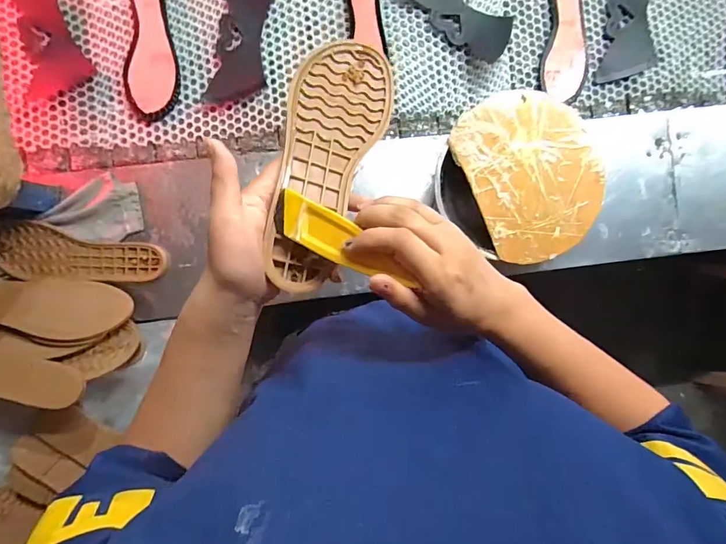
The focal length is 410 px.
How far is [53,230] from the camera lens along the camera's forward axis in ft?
2.089

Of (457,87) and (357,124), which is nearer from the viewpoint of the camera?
(357,124)

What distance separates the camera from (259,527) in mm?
186

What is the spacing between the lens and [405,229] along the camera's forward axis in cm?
26.7

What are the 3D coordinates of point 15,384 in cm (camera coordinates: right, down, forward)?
(-46.4, 15.2, 58.9)

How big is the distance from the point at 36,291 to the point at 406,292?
61.3 centimetres

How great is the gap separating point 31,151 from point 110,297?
0.867ft

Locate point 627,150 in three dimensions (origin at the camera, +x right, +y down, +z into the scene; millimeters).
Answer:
(438, -201, 636)

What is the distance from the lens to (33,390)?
1.928 feet

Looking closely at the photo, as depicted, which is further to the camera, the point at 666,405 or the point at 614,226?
the point at 614,226

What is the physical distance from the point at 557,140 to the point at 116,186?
0.655 meters

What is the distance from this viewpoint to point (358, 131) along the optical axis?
0.365m

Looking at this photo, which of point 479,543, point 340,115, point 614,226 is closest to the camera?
point 479,543

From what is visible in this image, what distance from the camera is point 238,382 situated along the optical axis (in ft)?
1.168

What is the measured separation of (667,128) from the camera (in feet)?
2.090

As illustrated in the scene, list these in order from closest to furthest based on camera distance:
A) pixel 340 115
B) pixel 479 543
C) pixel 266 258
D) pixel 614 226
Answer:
1. pixel 479 543
2. pixel 266 258
3. pixel 340 115
4. pixel 614 226

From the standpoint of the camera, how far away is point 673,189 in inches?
25.07

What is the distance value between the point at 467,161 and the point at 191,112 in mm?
444

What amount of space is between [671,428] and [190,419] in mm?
385

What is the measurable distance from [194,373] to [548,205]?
50.4 centimetres

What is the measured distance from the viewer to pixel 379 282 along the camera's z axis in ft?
0.893

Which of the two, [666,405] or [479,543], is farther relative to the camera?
[666,405]

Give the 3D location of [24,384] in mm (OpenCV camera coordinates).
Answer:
(-452, 152, 589)
